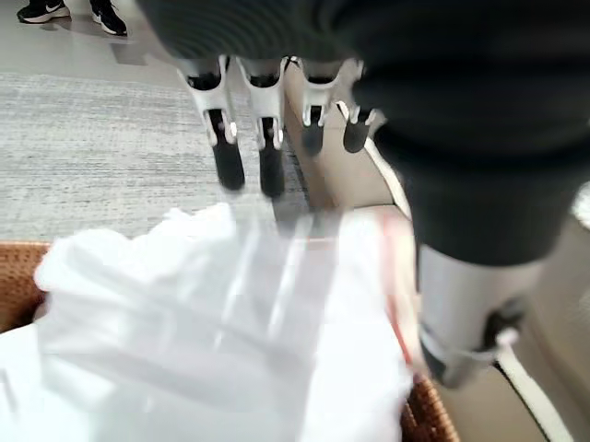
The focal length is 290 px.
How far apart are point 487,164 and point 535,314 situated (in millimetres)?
331

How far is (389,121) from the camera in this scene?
6.3 cm

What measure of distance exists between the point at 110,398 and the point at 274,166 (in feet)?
0.730

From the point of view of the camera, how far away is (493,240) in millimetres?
65

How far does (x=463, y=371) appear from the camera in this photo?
93 mm

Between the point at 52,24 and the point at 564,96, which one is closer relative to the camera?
the point at 564,96

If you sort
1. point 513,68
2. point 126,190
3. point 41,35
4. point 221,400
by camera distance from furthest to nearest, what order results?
point 41,35 > point 126,190 > point 221,400 > point 513,68

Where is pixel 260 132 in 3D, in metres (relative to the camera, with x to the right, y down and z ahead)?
(-0.023, -0.058, 0.157)

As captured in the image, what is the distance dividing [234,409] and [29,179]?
0.807 metres

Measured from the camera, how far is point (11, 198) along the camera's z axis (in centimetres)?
64.9

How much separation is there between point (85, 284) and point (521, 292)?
0.316 meters

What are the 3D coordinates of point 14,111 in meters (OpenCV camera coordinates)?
(-0.830, -0.364, 0.812)

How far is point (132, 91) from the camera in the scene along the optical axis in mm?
965

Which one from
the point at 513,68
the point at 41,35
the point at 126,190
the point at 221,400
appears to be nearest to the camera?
the point at 513,68

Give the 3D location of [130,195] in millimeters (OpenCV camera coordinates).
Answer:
(-424, -104, 709)

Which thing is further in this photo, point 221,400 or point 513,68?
point 221,400

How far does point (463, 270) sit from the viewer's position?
0.073m

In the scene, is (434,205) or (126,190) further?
(126,190)

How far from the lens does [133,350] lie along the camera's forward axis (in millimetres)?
247

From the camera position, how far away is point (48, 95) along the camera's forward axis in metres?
0.882

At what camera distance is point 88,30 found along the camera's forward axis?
3.902ft

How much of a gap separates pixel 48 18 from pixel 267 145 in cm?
173.3

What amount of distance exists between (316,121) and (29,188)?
2.751 ft
